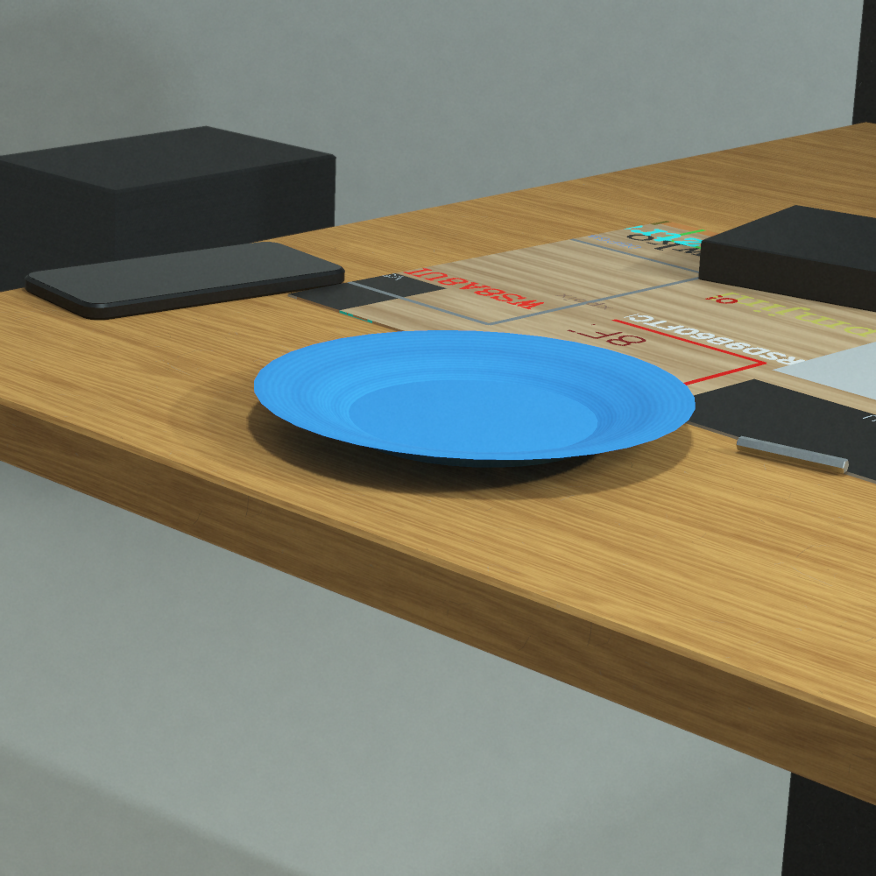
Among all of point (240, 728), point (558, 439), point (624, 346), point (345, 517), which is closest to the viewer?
point (345, 517)

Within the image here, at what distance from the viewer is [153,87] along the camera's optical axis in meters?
4.45

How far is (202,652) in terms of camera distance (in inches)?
110.24

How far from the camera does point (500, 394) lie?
100.6cm

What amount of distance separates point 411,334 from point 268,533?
189 millimetres

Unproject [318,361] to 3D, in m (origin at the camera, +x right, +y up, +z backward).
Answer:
(-0.052, 0.033, -1.011)

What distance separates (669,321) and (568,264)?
0.12 meters

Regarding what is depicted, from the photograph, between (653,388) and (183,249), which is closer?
(653,388)

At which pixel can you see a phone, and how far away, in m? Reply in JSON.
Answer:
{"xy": [182, 279], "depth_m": 1.162}

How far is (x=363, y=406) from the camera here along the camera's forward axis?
0.98 m

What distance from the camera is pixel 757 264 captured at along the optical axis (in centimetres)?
121.0

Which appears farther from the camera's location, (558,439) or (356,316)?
(356,316)

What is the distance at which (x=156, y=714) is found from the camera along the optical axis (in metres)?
2.63

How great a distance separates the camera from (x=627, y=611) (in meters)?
0.79

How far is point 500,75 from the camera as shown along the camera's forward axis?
428.9 centimetres

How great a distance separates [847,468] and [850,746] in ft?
0.76

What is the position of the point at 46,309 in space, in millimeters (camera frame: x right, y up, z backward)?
(-189, 62, -1130)

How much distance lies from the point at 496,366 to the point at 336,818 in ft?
4.74
